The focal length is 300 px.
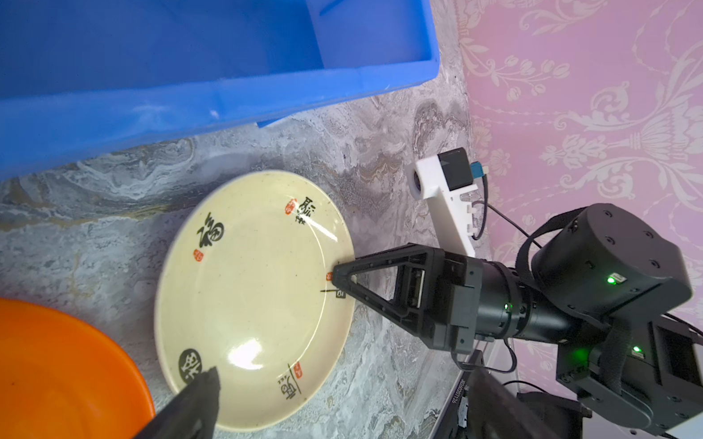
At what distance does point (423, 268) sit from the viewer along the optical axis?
23.7 cm

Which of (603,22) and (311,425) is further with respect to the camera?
(603,22)

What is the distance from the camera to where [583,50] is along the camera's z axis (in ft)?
1.616

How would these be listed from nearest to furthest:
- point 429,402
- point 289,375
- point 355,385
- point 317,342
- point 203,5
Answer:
point 203,5 → point 289,375 → point 317,342 → point 355,385 → point 429,402

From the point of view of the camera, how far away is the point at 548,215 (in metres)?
0.595

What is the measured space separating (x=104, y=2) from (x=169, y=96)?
11.7 centimetres

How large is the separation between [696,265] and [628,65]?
0.320 m

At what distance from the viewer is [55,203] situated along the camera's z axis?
12.8 centimetres

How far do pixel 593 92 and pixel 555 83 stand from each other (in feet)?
0.188

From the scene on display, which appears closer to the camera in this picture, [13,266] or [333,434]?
[13,266]

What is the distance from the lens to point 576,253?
0.206 m

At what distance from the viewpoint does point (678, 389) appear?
214 millimetres

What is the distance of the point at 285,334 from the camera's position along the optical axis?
0.712 ft

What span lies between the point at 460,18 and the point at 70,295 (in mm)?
682

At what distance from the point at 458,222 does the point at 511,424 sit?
18.9 centimetres

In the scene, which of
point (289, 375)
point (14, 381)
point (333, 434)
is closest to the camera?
point (14, 381)

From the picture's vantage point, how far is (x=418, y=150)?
0.394 metres

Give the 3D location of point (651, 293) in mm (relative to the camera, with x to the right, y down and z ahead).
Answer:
(188, 43, 193)

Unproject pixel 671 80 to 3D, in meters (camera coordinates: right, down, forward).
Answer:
(0.471, -0.191, 0.450)

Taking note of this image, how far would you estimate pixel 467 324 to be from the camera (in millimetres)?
213

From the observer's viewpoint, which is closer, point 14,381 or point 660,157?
point 14,381

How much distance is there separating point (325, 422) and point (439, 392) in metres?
0.220

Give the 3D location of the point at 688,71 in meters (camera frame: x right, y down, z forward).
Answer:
(0.482, -0.199, 0.439)
